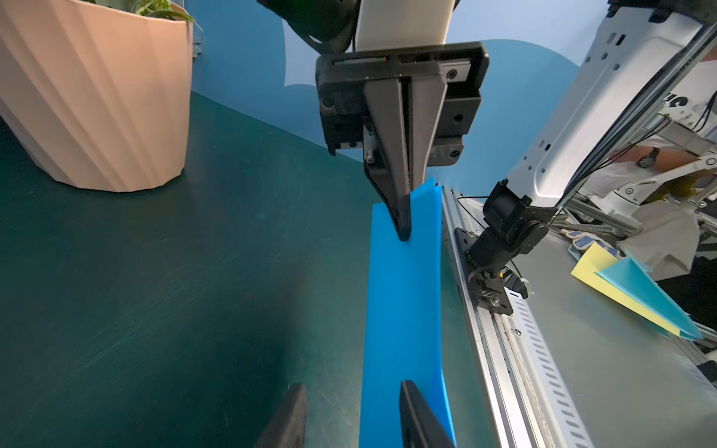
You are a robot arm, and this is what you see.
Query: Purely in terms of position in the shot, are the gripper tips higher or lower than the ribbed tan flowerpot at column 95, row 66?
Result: Lower
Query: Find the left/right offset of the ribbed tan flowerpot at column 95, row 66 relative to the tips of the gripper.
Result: Left: 8.8 in
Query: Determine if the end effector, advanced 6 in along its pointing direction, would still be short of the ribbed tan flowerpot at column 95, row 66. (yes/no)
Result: Yes
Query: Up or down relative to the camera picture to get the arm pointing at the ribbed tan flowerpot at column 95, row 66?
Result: Up
